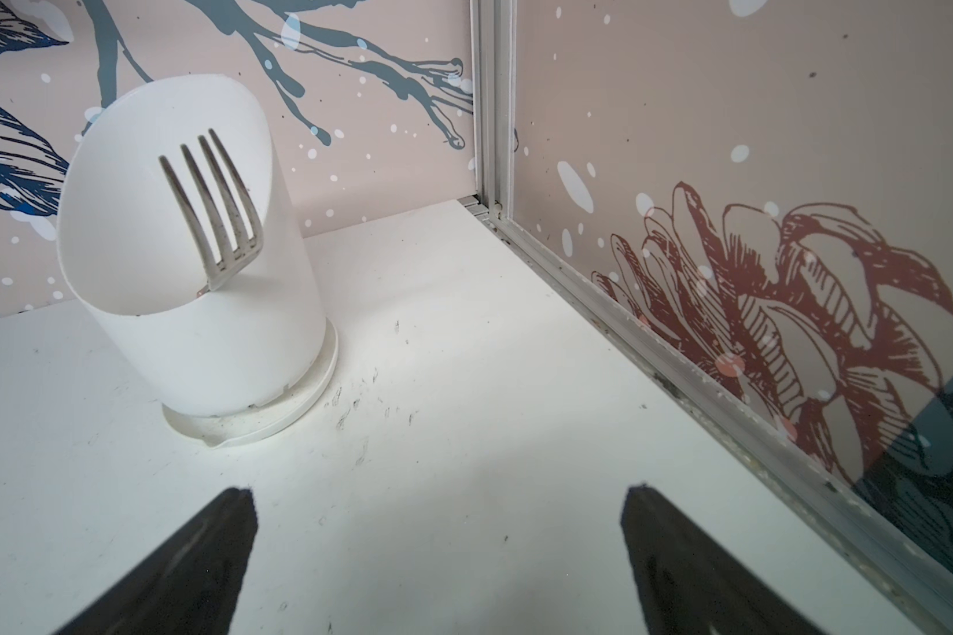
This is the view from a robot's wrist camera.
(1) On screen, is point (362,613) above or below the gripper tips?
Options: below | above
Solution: below
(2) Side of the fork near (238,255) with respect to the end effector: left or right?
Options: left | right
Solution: left
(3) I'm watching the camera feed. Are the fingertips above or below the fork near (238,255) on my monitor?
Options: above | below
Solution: below
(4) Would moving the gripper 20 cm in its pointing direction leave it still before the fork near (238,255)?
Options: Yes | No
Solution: No
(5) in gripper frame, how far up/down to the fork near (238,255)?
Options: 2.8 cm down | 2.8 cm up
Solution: 2.8 cm up
